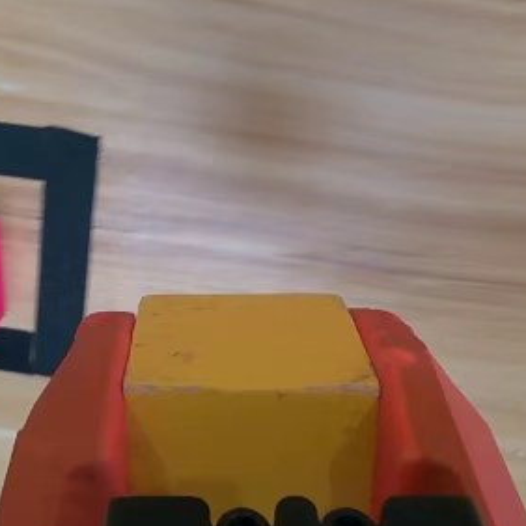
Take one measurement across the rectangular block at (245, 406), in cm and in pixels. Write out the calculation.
Physical span ≈ 3.8 cm
Opposite edges: (127, 406), (375, 406)
Apparent span = 375 − 127 = 248 px
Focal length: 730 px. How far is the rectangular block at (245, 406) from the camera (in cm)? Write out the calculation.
Depth = focal length × physical span ÷ apparent span = 730 × 3.8 ÷ 248 = 11.2 cm
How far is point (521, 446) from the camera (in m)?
0.303
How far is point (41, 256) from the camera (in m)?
0.283
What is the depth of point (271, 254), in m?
0.278
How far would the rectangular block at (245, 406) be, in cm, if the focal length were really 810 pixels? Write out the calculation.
Depth = focal length × physical span ÷ apparent span = 810 × 3.8 ÷ 248 = 12.4 cm
